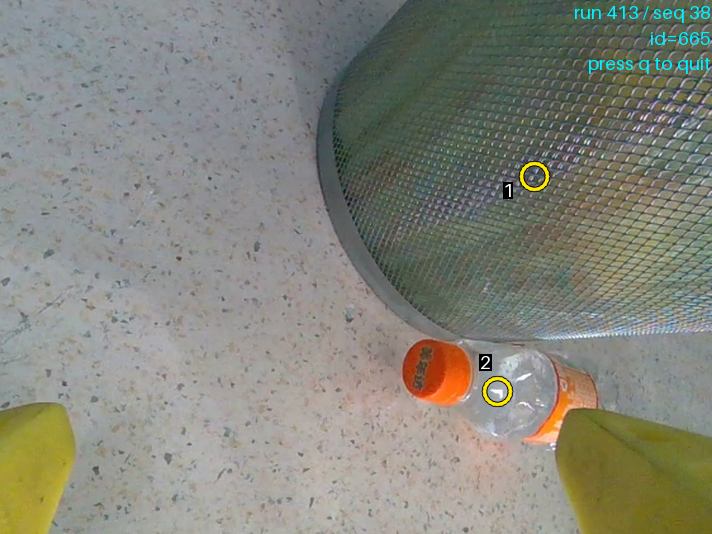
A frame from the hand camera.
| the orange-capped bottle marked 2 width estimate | 4.6 cm. |
